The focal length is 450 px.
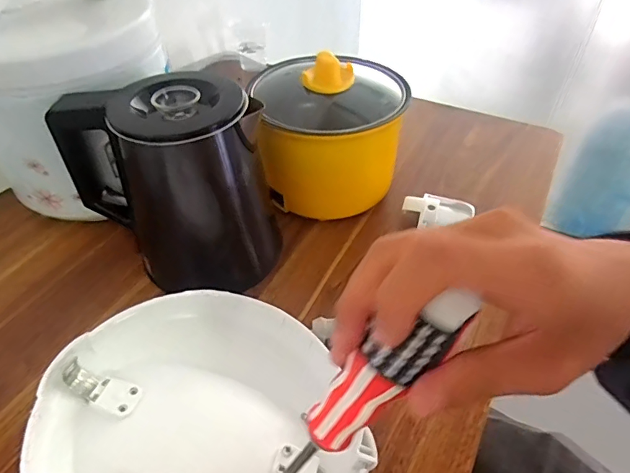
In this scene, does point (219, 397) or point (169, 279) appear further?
point (169, 279)

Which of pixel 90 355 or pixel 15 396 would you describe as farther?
pixel 15 396

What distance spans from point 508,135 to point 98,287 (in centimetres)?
54.7

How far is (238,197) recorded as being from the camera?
0.429 meters

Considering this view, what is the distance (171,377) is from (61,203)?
25.7cm

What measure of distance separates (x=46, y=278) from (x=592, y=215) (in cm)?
150.0

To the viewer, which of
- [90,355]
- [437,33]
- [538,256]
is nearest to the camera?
[538,256]

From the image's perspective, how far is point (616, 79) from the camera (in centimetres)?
119.6

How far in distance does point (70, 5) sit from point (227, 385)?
0.421m

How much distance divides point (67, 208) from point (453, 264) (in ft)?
1.488

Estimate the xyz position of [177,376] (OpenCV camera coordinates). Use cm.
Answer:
(-10.3, 10.5, 33.7)

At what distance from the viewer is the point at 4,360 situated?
1.287 feet

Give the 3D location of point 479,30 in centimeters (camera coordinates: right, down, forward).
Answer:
(49.2, -61.4, 134.2)

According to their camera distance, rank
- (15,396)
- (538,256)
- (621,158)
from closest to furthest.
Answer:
(538,256) < (15,396) < (621,158)

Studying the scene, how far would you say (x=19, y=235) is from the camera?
1.668ft

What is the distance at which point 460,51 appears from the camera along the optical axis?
1.456m

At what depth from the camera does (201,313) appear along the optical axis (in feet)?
1.183

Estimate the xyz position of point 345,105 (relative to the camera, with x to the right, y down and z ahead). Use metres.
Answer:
(0.036, -0.155, 0.530)

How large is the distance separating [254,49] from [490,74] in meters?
0.982

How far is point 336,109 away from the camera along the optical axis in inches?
20.64

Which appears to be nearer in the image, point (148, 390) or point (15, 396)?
point (148, 390)

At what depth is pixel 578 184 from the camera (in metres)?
1.378

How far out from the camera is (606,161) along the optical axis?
128.4 cm
